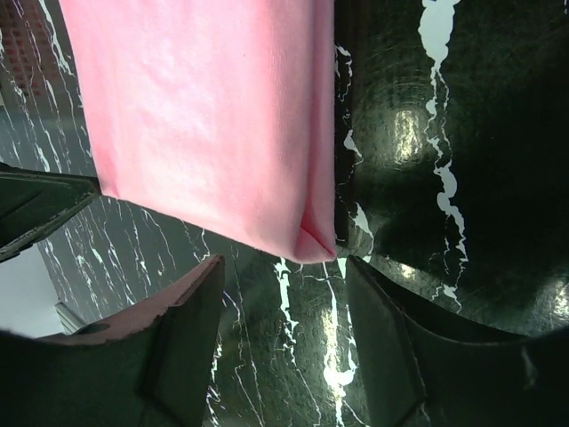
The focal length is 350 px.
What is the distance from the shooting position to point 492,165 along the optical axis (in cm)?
11.3

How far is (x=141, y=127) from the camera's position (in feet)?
0.646

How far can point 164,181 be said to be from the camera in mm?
198

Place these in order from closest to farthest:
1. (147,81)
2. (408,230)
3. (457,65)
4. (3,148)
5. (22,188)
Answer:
(457,65)
(408,230)
(147,81)
(22,188)
(3,148)

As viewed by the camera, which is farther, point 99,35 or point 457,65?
point 99,35

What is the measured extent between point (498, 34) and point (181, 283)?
12.0 centimetres

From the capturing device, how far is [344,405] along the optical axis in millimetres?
206

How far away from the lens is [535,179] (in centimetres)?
10.6

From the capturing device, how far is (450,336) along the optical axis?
2.59 inches

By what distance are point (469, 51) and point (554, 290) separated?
3.22 inches

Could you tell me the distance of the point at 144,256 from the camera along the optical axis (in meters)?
0.327

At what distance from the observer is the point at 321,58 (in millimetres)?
127

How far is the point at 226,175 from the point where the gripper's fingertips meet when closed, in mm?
49

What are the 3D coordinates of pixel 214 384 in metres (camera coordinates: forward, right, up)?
(0.324, -0.069, -0.157)

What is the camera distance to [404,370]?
75mm

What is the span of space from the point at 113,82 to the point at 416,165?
179 millimetres

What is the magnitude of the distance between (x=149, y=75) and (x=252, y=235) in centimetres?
9.8

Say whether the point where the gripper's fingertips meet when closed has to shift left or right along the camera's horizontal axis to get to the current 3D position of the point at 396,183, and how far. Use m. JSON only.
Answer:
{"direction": "right", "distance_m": 0.045}

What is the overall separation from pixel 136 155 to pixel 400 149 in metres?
0.158

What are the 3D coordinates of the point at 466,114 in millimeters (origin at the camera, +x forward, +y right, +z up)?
(113, 58, 34)

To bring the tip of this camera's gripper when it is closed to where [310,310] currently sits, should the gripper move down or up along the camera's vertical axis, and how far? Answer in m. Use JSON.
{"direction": "down", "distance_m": 0.034}

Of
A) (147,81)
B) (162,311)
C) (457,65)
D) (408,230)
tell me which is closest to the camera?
(162,311)

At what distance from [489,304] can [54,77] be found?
39.0cm

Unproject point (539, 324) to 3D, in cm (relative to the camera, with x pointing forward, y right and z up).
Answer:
(12.0, 8.7, -3.7)

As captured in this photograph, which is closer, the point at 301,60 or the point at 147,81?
the point at 301,60

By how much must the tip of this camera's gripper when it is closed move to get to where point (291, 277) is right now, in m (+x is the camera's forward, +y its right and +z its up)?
(0.049, 0.004, -0.015)

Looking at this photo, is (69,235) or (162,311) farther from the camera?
(69,235)
